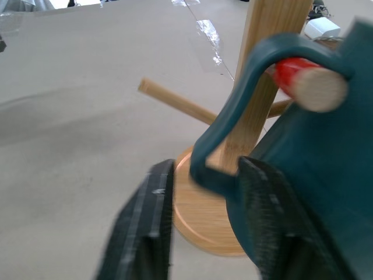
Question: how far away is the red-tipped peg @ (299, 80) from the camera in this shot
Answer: 6.4 centimeters

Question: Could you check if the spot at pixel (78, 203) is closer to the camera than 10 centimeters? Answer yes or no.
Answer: no

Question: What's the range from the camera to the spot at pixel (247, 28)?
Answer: 10.0 centimeters

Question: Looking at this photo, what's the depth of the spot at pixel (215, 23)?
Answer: 44.3 centimeters

